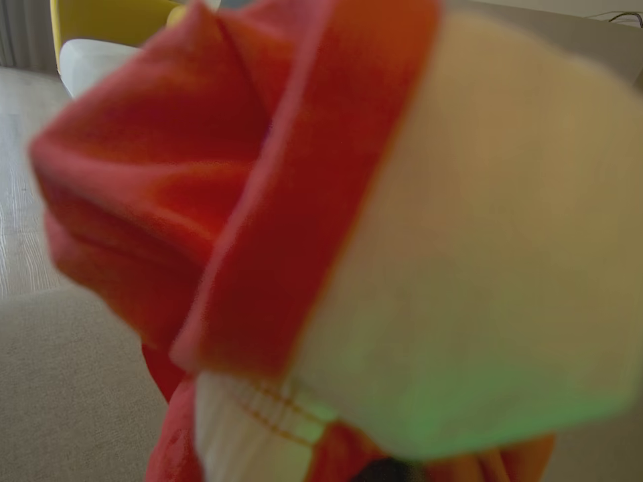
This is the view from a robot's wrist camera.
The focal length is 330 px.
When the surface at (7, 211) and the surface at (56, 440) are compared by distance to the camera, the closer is the surface at (56, 440).
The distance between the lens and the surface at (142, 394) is 0.24 m.
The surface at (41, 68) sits 2.44 m from the camera.
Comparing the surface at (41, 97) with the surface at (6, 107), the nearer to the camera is the surface at (6, 107).
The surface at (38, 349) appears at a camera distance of 0.26 m.
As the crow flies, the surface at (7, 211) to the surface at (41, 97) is 1.42 m.
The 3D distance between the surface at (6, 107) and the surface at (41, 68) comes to 1.12 m.
